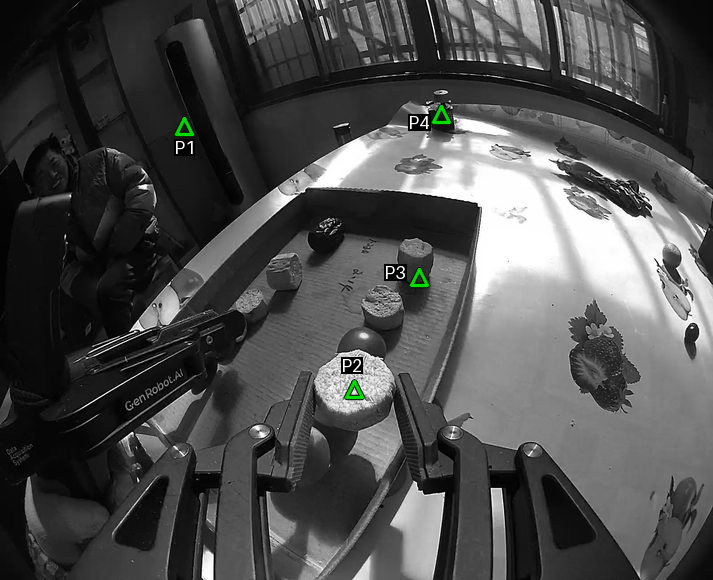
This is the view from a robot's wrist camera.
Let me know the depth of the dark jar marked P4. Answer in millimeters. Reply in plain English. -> 464 mm from the camera.
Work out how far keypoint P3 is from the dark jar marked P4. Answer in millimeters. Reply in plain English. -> Roughly 496 mm in a straight line.
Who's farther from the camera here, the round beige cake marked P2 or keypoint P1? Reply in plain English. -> It's keypoint P1.
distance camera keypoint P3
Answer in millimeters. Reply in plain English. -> The camera is 207 mm from keypoint P3.
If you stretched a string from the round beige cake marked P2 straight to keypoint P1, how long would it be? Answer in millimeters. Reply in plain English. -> The distance is about 1984 mm.
